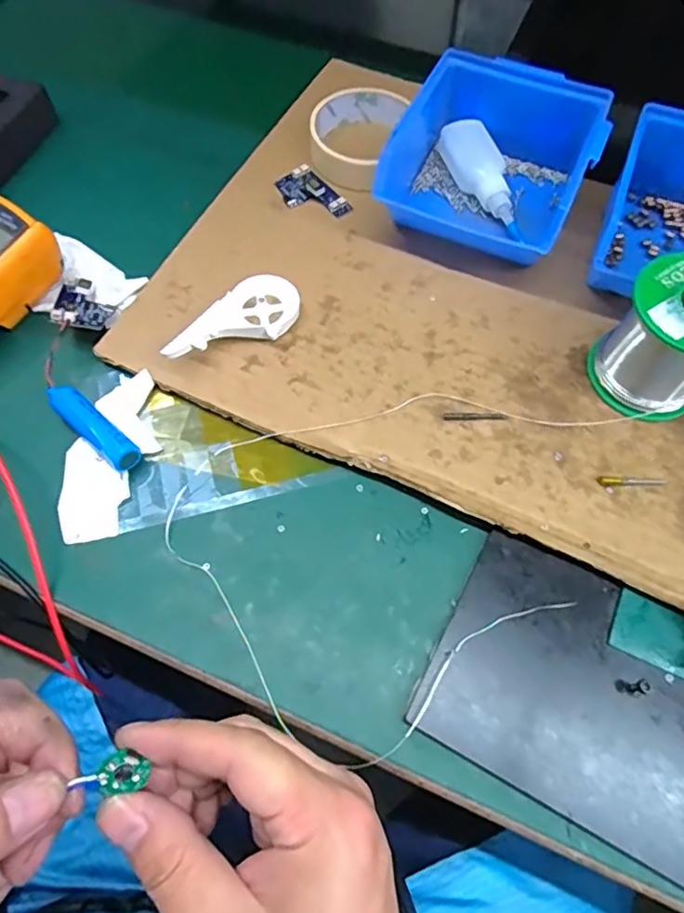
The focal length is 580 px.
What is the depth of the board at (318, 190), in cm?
43.7
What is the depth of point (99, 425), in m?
0.34
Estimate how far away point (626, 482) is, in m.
0.33
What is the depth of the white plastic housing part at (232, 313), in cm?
37.2
